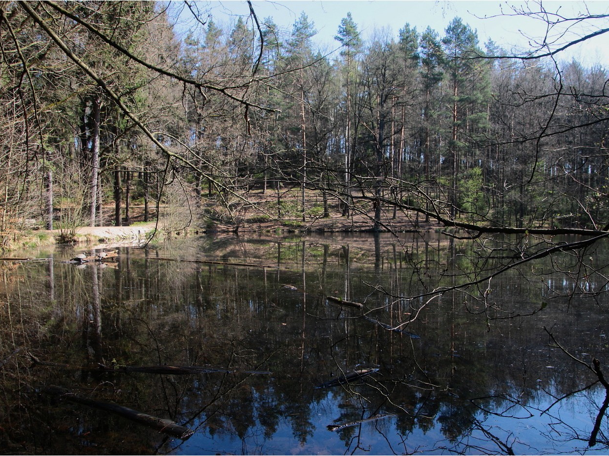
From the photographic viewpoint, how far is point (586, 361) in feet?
16.5

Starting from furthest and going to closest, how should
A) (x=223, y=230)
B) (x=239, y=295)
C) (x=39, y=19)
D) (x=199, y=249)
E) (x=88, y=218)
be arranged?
1. (x=223, y=230)
2. (x=88, y=218)
3. (x=199, y=249)
4. (x=239, y=295)
5. (x=39, y=19)

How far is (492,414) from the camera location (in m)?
3.94

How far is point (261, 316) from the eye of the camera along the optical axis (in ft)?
22.7

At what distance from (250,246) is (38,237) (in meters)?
7.16

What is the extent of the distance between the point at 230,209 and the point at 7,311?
5.09 metres

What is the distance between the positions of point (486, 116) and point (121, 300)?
82.8 feet

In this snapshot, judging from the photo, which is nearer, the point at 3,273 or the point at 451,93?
the point at 3,273

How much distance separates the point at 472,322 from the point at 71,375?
17.1 feet

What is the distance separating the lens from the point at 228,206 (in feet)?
12.6

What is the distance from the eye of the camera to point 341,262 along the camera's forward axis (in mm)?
12909

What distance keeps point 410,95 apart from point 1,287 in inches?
889

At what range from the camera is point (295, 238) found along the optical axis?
21.5m

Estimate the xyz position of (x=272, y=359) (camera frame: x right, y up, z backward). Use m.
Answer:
(-0.35, -1.45, -5.08)

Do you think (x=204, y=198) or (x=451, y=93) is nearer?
(x=204, y=198)

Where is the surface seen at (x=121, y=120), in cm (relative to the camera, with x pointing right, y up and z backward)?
(-785, 463, -1992)

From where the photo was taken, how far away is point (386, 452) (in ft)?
11.2

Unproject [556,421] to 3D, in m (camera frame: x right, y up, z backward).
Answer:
(2.16, -1.66, -3.89)

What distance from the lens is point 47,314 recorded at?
6.90m

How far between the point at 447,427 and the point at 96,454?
2.66m

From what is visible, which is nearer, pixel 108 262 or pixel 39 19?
pixel 39 19

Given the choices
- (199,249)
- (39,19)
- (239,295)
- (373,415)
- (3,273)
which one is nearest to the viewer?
(39,19)

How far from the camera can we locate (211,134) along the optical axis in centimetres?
1960
